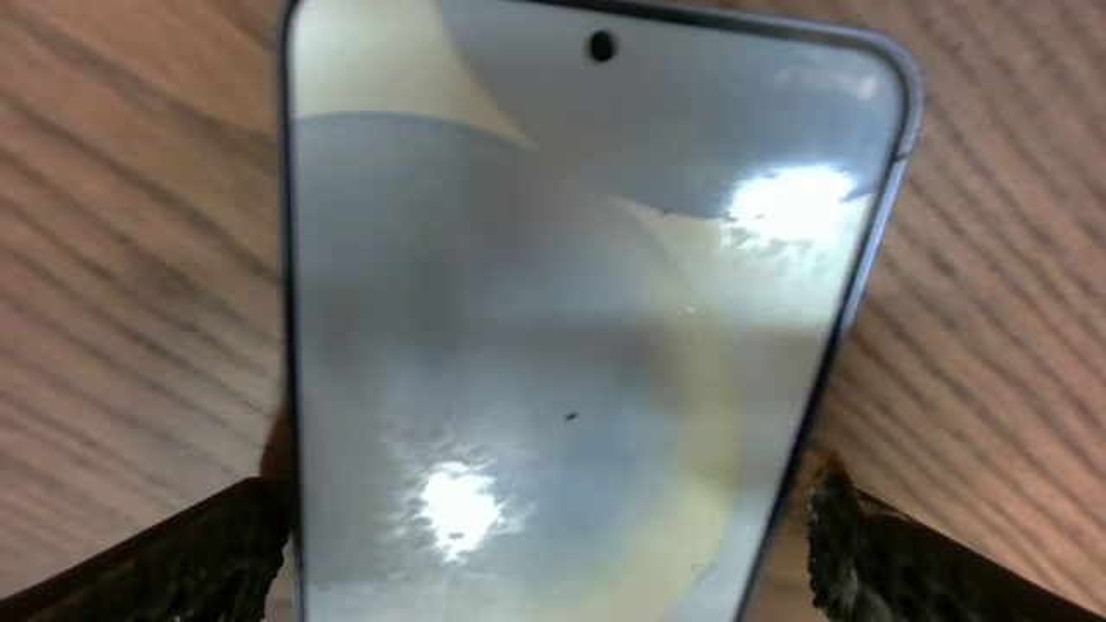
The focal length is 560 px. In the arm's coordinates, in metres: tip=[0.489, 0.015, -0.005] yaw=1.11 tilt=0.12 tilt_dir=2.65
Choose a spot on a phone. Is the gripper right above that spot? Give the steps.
Phone: at (593, 175)
Going straight down, the gripper lands at: (549, 510)
Gap right in the picture ~ 0.006 m
Gap up in the picture ~ 0.055 m
Picture right, in the arm's axes = (cos(yaw), sin(yaw)) = (cos(1.11), sin(1.11)) = (0.445, 0.896)
Picture up, in the arm's axes = (-sin(yaw), cos(yaw)) = (-0.896, 0.445)
Move = gap right * picture right + gap up * picture up = 0.006 * (0.445, 0.896) + 0.055 * (-0.896, 0.445) = (-0.047, 0.030) m
New position = tip + move = (0.489, 0.015) + (-0.047, 0.030) = (0.442, 0.045) m
Length of the move = sqrt((-0.047)**2 + 0.030**2) = 0.056 m
Lined up (within 0.02 m)? 0.056 >= 0.02, so no
